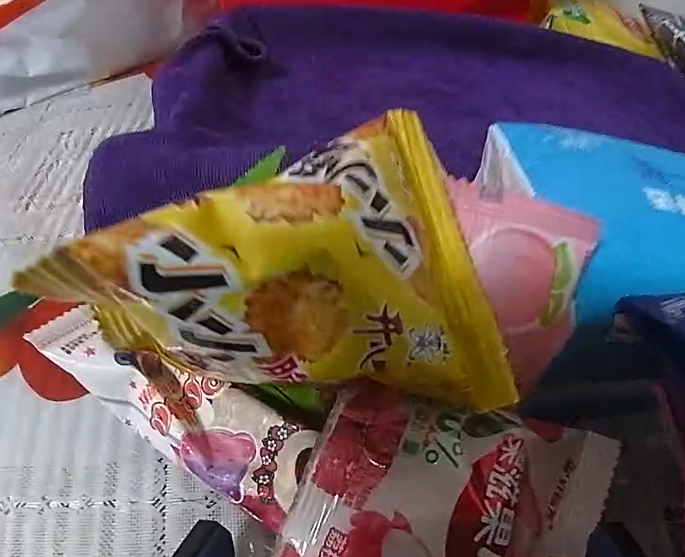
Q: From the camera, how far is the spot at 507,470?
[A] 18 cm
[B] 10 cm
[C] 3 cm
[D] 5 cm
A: [B]
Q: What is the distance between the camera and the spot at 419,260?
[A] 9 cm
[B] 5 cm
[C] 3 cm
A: [A]
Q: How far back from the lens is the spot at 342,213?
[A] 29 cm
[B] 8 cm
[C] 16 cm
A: [B]
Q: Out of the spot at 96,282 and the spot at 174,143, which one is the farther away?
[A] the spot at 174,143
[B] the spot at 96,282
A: [A]
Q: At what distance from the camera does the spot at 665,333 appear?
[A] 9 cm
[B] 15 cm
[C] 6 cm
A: [A]
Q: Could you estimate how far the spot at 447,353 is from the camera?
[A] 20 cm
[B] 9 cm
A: [B]
